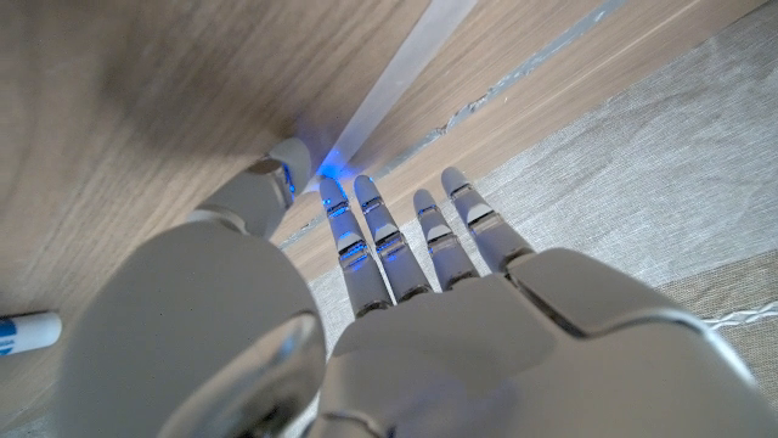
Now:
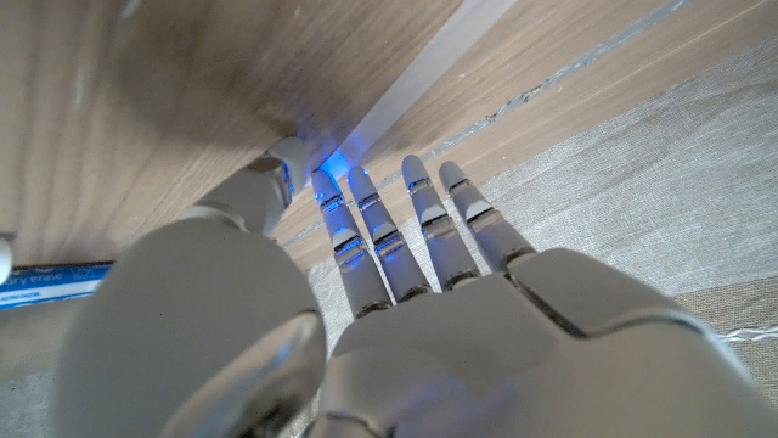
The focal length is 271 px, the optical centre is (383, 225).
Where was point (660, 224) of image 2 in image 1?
[614, 226]
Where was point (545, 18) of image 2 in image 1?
[475, 22]
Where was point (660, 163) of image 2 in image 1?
[607, 169]
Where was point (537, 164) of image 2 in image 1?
[498, 177]
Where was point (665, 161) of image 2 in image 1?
[611, 166]
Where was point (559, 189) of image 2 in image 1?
[520, 199]
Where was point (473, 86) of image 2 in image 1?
[415, 95]
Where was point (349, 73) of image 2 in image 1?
[266, 75]
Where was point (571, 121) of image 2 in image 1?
[523, 133]
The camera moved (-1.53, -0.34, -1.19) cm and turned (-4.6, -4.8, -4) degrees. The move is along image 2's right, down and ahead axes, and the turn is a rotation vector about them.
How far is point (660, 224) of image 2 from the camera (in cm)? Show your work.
Match in image 1: (614, 226)
Lens distortion: small
With the camera's turn undone = (614, 226) rotated by (4.6, 4.8, 4) degrees = (657, 222)
Shift in x = 657 − 660 = -3 px, too small to triangulate
Depth ≈ 34.0 cm
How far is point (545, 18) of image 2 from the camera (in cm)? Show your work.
Match in image 1: (475, 22)
Lens distortion: small, but non-square pixels can throw off triangulation
Depth ≈ 11.5 cm
